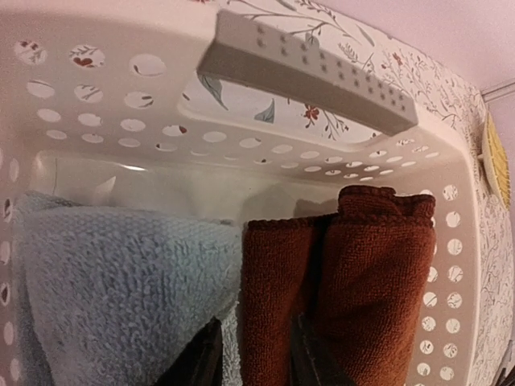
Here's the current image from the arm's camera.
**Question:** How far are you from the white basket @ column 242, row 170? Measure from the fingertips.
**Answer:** About 0.08 m.

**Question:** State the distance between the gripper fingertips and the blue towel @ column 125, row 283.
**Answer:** About 0.05 m.

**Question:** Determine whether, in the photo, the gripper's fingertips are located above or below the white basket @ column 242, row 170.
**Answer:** Below.

